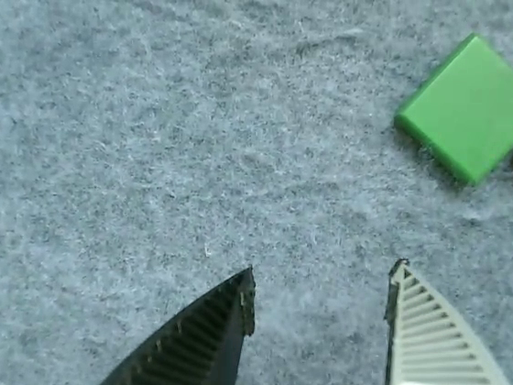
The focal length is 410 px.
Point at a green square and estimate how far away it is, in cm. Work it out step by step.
Pixel: (473, 104)
Opposite edges: (432, 75), (511, 151)
Apparent span = sqrt((511 - 432)**2 + (151 - 75)**2) = 110 px
Real span ~ 3.5 cm
Depth = focal length * real span / apparent span = 410 * 3.5 / 110 = 13.0 cm
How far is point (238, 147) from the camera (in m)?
0.146
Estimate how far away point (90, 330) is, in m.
0.157
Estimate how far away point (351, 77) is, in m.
0.142
